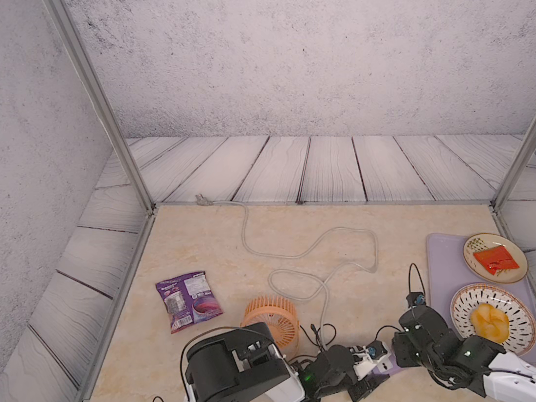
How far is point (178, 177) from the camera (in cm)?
119.4
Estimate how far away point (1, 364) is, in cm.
66.5
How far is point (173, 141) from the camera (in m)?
1.09
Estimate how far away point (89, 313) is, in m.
0.93
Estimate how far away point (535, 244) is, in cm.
107.9
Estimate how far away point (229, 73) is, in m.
0.94
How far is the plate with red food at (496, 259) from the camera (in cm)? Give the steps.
Opposite edges: (465, 259), (527, 259)
Physical span ≈ 17.1 cm
Span in the image = 527 - 465 = 62 px
Focal length ≈ 370 px
Distance from the camera = focal length · physical span / span in the image = 370 · 17.1 / 62 = 102.0 cm
